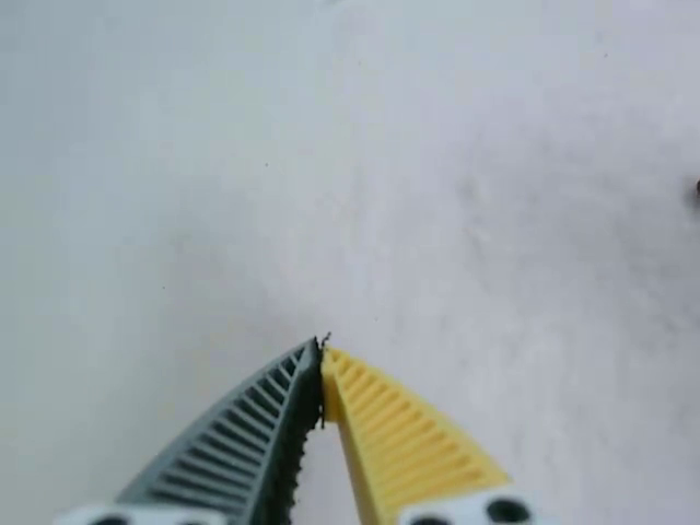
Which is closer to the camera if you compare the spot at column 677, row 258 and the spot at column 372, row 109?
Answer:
the spot at column 677, row 258
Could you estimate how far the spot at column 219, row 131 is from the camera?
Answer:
24.4 centimetres
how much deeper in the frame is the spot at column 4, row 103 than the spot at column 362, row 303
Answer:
11.7 centimetres
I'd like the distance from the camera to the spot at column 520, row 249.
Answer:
17.9 centimetres
